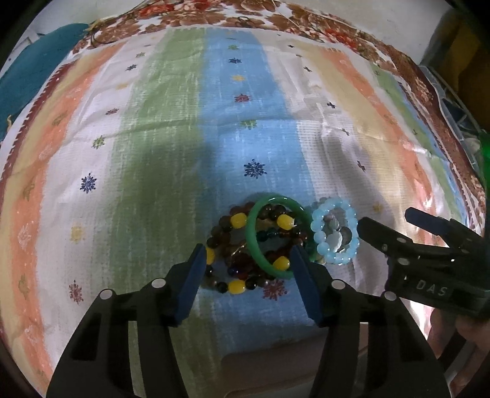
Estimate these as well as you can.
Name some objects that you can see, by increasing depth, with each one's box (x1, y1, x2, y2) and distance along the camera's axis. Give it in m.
- green bangle: [245, 194, 313, 279], 0.136 m
- brown yellow bead bracelet: [206, 202, 307, 294], 0.149 m
- light blue bead bracelet: [310, 197, 360, 265], 0.156 m

